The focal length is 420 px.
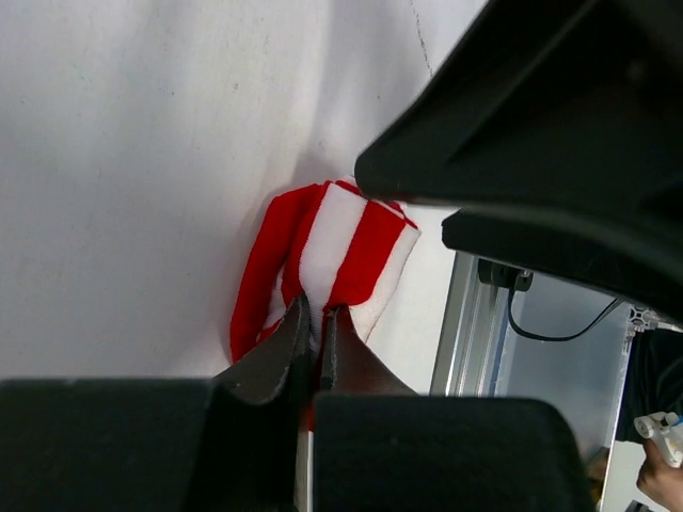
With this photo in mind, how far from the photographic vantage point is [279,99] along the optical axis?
0.497 ft

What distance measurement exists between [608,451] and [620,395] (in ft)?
0.308

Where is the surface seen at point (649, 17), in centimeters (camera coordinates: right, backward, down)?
(5.3, -7.2, -4.2)

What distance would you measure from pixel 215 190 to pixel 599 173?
0.358ft

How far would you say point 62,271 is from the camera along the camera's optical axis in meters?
0.111

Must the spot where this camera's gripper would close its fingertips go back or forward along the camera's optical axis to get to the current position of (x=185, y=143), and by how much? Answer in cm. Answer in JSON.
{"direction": "back", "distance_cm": 2.0}

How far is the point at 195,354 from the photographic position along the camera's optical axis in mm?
142

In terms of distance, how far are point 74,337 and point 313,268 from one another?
0.234ft

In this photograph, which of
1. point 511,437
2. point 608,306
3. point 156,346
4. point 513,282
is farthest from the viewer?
point 608,306

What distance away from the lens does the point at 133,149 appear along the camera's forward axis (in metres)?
0.120

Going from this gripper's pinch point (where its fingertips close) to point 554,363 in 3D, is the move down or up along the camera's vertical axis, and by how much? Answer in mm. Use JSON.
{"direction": "down", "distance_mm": 86}

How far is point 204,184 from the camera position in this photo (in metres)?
0.136

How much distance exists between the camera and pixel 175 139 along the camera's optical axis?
0.127 metres

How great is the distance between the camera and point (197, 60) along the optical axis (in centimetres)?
12.9

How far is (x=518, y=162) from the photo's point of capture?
97 mm

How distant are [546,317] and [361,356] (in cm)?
33.9

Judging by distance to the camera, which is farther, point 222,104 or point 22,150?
point 222,104

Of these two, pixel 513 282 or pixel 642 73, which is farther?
pixel 513 282

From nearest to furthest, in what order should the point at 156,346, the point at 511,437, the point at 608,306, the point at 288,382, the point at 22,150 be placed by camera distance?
the point at 511,437 < the point at 288,382 < the point at 22,150 < the point at 156,346 < the point at 608,306

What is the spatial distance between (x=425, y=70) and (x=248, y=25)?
0.103 meters

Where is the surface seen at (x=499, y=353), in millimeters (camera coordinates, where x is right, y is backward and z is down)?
(119, -309, 70)

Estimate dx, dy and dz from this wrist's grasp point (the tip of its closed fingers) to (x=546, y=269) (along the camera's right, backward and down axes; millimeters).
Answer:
(80, 0, -14)

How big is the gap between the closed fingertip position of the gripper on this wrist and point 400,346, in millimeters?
91

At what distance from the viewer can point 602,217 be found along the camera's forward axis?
77 mm

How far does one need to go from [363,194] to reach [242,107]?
5.1 cm

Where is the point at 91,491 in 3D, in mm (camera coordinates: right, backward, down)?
(-18, -29, 17)

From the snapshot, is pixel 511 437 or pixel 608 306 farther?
pixel 608 306
